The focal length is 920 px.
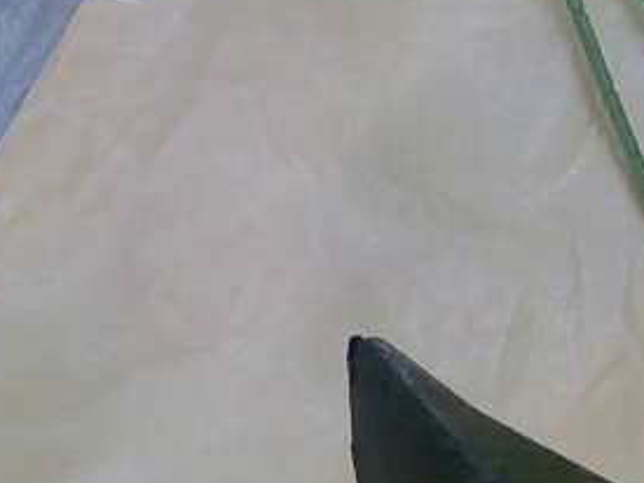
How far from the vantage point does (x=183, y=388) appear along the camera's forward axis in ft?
1.057

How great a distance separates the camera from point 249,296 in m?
0.319

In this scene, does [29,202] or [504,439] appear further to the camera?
[29,202]

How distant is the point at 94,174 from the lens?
0.317 m

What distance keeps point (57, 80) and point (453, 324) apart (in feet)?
0.532

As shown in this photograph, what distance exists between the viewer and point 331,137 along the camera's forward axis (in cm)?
31.4

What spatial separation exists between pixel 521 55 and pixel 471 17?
2.0cm

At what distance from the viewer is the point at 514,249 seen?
316 mm

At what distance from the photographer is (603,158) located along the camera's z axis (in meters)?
0.313

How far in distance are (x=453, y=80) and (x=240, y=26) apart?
7.5 centimetres

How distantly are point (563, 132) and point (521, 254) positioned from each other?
1.68 inches

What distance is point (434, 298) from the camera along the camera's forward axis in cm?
31.8

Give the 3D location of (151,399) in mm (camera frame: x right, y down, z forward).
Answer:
(-61, 56, 323)

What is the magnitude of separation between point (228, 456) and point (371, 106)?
0.431 ft

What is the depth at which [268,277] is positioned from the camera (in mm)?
319

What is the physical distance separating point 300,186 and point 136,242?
61mm

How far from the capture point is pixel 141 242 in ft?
1.045

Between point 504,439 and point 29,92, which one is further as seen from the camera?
point 29,92

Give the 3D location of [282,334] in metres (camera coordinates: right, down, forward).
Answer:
(-0.014, 0.032, 0.320)

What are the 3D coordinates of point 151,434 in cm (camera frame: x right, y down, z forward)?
(-6.1, 6.9, 32.4)
